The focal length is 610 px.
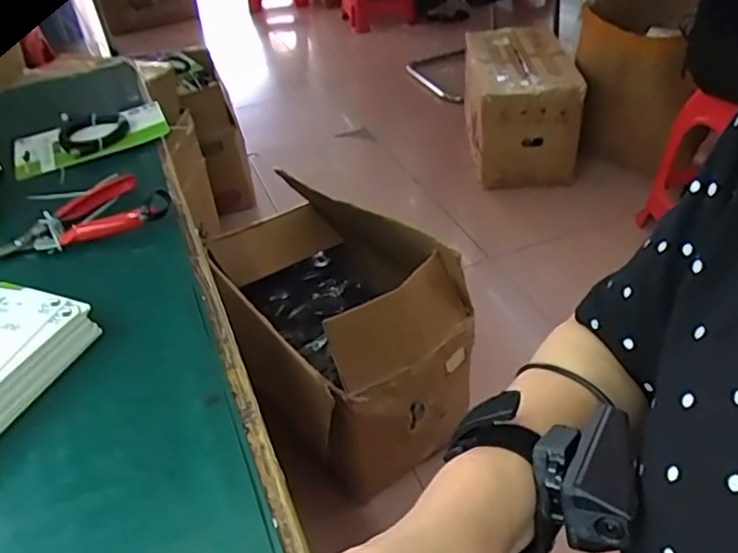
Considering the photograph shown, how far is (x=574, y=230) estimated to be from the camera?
1818mm

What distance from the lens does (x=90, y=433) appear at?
39.3 centimetres

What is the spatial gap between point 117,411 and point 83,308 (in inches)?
3.62

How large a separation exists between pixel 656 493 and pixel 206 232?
1.499 metres

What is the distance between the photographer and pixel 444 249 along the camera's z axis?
107.2 centimetres

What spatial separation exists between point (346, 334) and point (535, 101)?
4.117 feet

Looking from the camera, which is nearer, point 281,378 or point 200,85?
point 281,378

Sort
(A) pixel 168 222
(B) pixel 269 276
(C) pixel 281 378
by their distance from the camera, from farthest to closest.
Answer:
(B) pixel 269 276 > (C) pixel 281 378 > (A) pixel 168 222

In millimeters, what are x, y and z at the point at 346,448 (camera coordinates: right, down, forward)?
(-41, 320, 1132)

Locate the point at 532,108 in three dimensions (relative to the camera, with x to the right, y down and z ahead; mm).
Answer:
(503, -517, 1900)

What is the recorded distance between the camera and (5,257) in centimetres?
55.3

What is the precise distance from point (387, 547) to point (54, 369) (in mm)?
313

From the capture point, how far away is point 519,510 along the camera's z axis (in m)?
0.260

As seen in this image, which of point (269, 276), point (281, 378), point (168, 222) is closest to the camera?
point (168, 222)

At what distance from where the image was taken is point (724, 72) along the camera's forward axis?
1.378m

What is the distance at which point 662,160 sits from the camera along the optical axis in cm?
179.5

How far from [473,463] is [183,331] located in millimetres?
272

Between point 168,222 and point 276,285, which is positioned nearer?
point 168,222

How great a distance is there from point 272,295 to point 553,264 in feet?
2.925

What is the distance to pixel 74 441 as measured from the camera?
0.390m

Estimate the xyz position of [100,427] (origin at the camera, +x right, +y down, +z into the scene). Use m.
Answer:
(-0.176, 0.099, 0.396)

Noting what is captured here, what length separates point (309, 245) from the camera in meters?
1.387

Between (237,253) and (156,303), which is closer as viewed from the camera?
(156,303)
